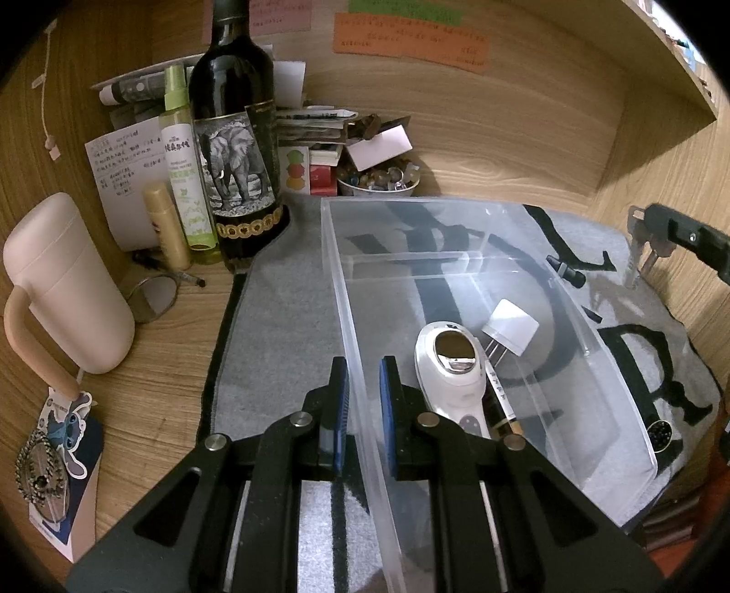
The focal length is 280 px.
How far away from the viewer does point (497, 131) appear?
0.344 metres

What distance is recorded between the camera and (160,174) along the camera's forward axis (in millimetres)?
204

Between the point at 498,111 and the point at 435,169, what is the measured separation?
0.469ft

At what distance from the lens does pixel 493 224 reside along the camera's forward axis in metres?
0.235

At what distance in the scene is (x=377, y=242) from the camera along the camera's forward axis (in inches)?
9.20

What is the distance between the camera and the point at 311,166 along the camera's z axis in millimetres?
271

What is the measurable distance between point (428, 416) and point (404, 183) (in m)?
0.296

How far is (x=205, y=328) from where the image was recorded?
0.219 metres

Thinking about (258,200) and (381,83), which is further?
(381,83)

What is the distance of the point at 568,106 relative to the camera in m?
0.292

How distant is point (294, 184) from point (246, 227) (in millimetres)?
90

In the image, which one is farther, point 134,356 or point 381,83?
point 381,83

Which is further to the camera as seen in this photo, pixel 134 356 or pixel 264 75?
pixel 134 356

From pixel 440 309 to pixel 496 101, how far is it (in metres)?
0.331

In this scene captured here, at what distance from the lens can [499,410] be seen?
0.150 metres

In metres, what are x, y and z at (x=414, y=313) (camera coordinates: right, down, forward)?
(0.040, 0.015, 0.230)

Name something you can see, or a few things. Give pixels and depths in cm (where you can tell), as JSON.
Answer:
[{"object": "keys", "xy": [639, 247]}, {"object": "grey mat", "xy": [283, 319], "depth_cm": 21.7}, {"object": "clear plastic box", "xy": [347, 329]}, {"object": "white plug", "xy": [511, 326], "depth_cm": 18.2}]

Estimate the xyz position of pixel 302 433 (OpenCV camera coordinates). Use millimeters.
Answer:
(-18, 40, 72)
